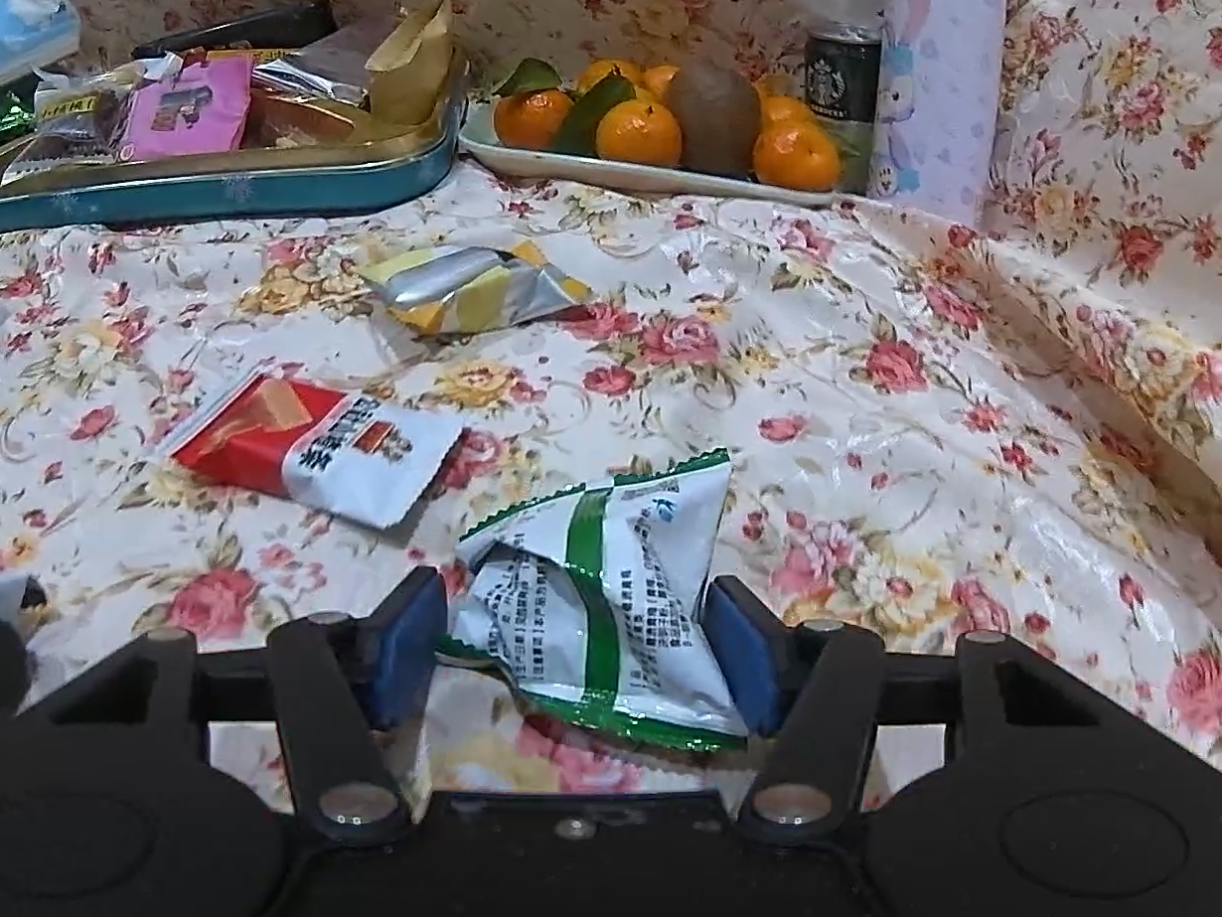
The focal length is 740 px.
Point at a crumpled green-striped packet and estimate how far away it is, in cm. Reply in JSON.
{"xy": [612, 594], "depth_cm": 11.9}
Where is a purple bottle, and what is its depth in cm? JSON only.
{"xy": [945, 47], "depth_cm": 29.0}
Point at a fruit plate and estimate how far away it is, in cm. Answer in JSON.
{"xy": [660, 180], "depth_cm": 32.5}
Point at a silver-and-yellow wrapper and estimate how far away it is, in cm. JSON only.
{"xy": [473, 285], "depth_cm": 23.7}
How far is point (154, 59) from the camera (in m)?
0.371
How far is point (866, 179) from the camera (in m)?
0.355
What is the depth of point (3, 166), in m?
0.290
